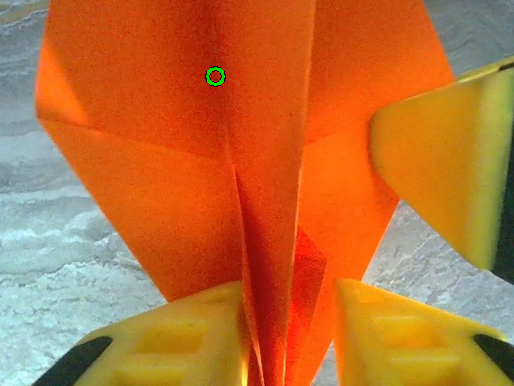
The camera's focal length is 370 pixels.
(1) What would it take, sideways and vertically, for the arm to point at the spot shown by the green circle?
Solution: 1.9 cm to the left; 5.1 cm up
